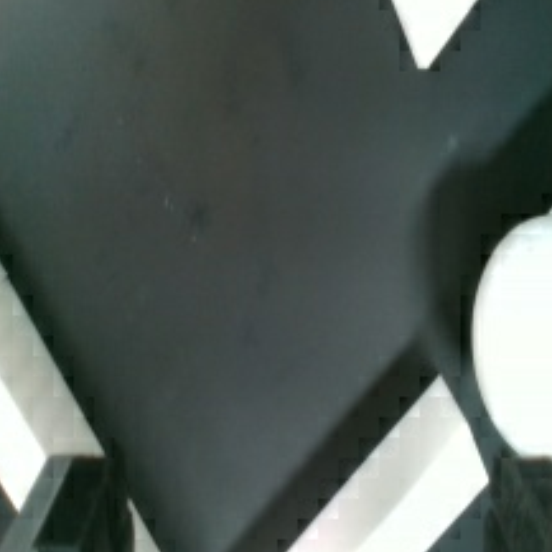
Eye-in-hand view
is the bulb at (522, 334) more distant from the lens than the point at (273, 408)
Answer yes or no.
No.
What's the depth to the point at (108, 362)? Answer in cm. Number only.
20
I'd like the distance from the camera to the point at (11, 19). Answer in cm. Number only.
17
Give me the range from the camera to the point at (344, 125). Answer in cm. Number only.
18
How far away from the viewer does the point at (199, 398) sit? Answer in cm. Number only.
21
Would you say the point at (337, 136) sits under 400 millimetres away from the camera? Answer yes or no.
Yes.
